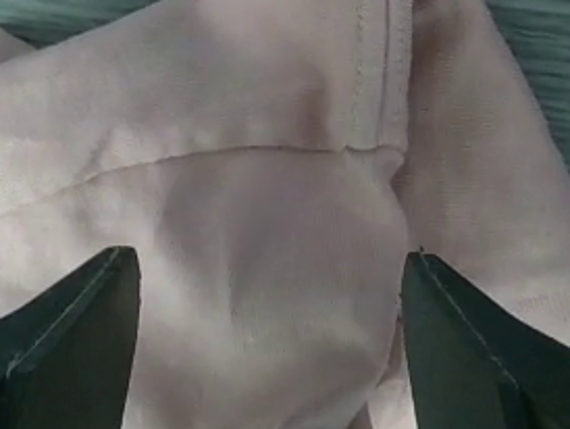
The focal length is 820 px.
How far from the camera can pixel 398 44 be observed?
6.09 inches

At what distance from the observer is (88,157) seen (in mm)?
168

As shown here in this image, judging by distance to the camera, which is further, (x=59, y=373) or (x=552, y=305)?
(x=552, y=305)

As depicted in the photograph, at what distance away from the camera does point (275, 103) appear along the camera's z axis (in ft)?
0.538

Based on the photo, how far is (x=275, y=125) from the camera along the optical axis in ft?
0.539

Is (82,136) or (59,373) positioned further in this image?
(82,136)

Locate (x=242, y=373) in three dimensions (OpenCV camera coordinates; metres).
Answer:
(-0.009, 0.032, 0.167)

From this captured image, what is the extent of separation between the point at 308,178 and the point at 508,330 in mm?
69

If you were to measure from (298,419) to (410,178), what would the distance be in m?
0.054

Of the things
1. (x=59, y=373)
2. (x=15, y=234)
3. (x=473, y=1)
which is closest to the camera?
(x=59, y=373)

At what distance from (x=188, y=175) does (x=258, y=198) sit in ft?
0.050

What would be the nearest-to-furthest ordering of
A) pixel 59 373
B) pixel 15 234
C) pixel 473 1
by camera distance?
pixel 59 373 < pixel 473 1 < pixel 15 234

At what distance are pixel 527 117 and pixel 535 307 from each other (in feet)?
0.129

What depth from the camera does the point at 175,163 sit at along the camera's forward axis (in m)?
0.166

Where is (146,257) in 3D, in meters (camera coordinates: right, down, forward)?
(-0.028, 0.009, 0.168)

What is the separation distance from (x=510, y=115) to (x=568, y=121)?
1.3cm

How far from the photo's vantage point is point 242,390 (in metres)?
0.168

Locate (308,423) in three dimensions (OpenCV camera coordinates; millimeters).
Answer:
(5, 42, 167)

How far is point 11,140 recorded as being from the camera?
17.0 cm

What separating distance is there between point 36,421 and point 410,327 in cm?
7.0

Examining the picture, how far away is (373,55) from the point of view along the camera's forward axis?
15.7 cm

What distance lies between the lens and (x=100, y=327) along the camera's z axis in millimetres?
119

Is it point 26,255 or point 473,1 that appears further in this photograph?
point 26,255
